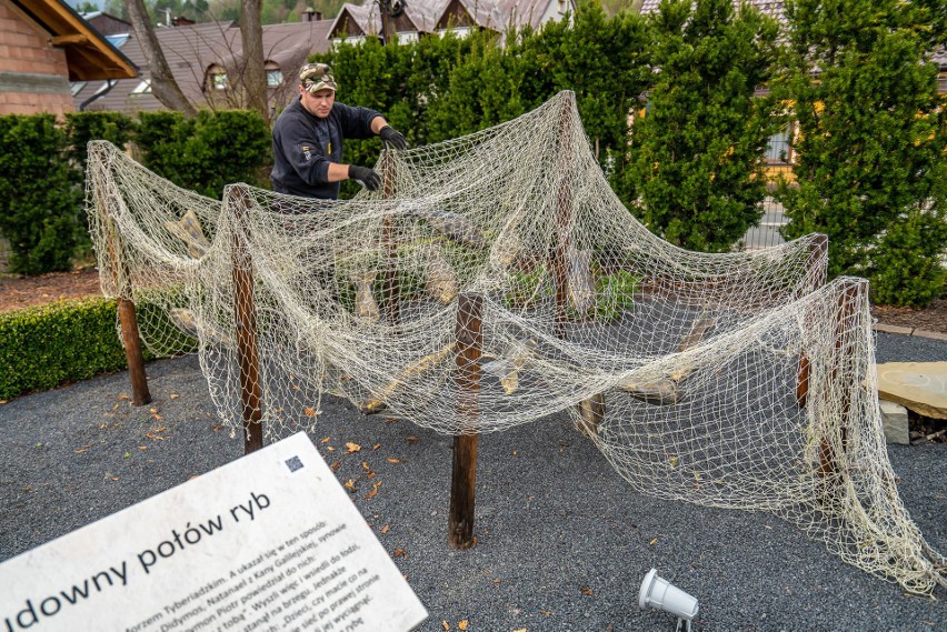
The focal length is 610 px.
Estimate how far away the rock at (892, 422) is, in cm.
390.8
